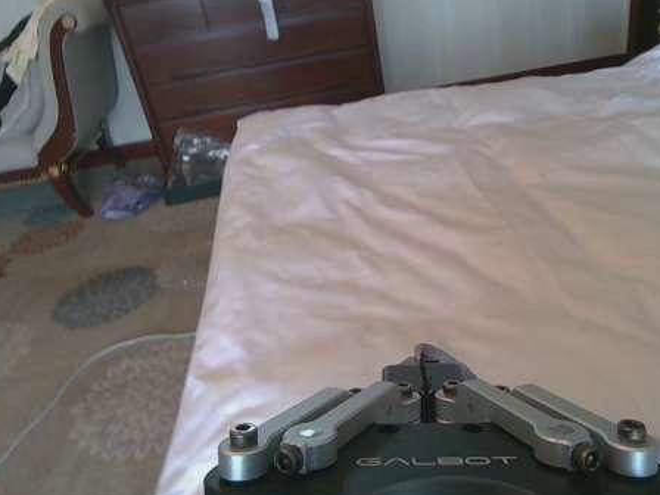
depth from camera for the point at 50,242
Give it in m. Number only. 2.61
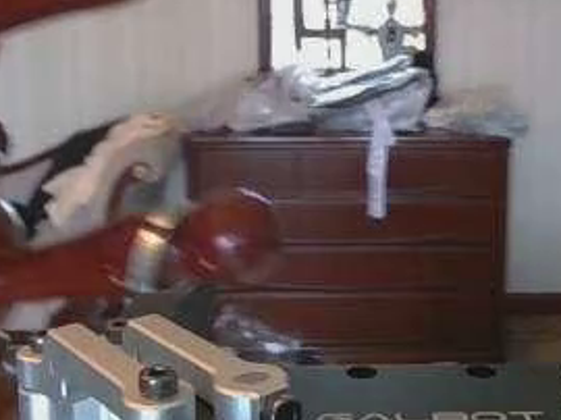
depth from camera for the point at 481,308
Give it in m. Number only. 3.05
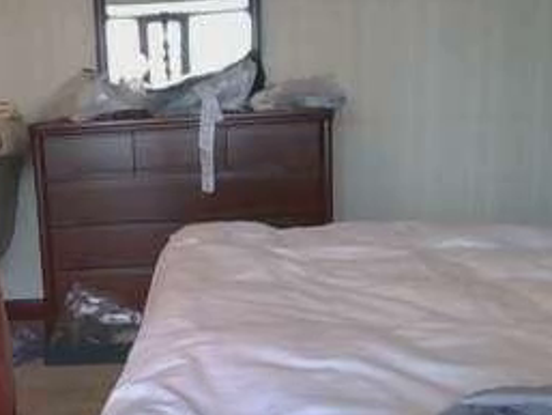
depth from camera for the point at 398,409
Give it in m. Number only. 0.74
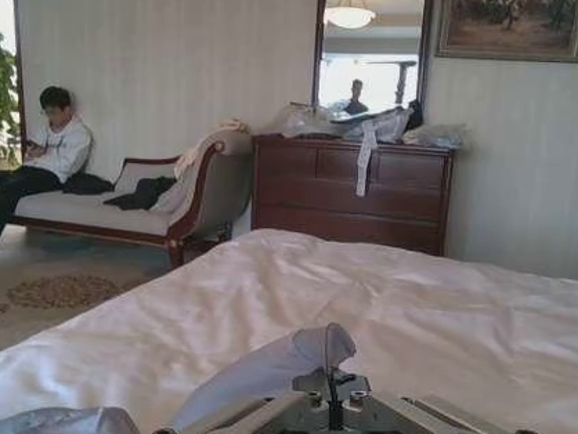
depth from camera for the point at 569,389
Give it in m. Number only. 0.79
